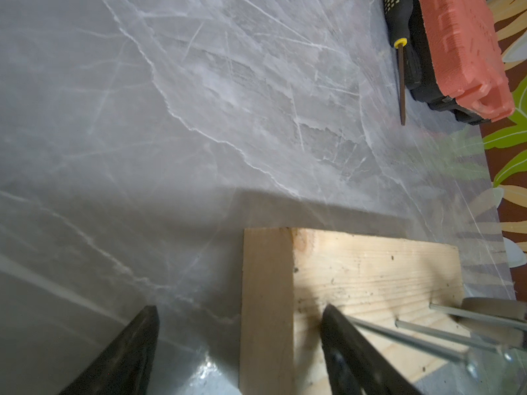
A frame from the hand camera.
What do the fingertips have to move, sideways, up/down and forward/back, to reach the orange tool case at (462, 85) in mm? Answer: right: 268, then up: 78, then forward: 226
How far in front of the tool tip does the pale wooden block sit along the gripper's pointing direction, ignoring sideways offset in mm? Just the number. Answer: 31
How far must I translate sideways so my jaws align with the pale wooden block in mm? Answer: right: 83
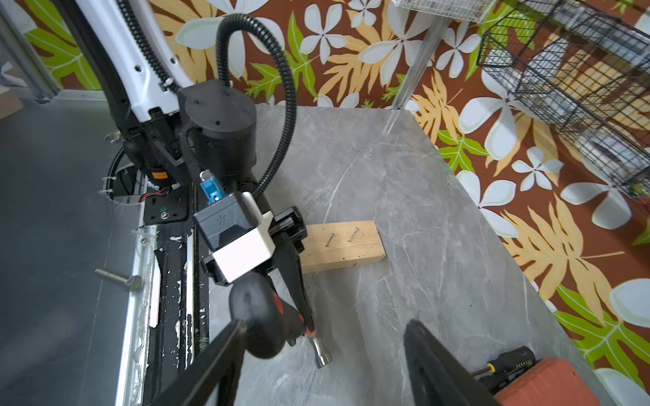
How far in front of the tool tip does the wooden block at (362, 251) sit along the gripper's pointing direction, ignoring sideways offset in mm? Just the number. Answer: 299
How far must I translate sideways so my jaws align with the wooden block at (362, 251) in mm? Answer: right: 73
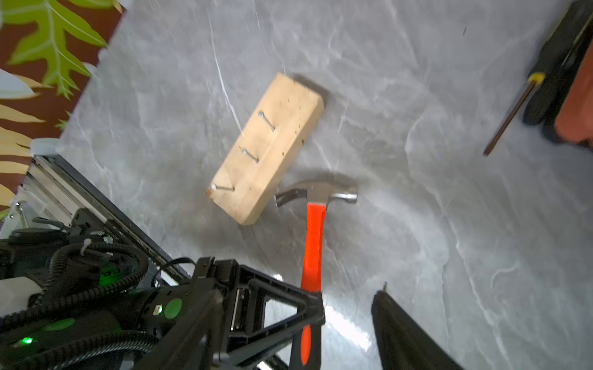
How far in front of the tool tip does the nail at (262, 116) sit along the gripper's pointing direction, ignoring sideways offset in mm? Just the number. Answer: 238
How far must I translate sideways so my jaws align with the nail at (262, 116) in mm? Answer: left: 48
